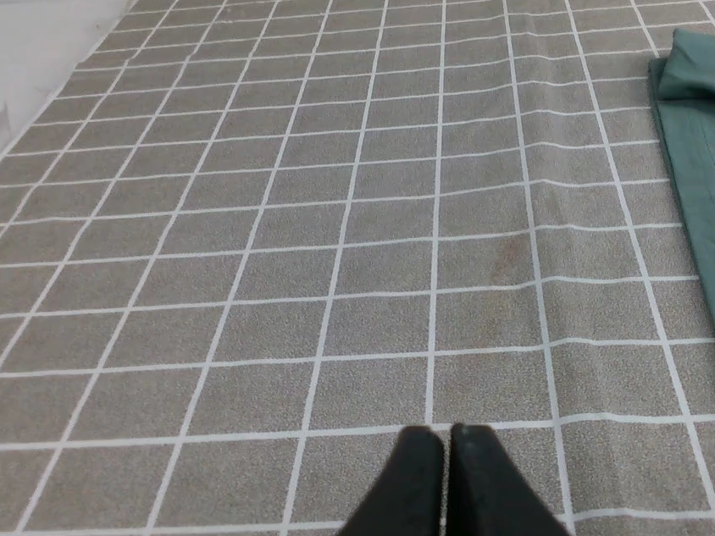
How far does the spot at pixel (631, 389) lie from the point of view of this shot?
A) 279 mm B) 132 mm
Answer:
A
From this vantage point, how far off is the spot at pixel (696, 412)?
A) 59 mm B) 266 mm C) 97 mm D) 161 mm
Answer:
B
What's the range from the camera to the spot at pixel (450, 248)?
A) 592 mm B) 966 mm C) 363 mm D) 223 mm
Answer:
C
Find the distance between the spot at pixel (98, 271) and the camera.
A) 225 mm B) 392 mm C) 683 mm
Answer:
B
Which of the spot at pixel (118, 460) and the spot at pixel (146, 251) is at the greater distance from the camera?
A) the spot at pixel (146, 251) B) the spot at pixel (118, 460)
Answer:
A
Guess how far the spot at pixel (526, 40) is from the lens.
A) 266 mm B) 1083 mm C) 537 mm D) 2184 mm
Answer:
C
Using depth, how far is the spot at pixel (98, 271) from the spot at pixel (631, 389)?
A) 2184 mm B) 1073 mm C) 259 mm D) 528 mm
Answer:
C
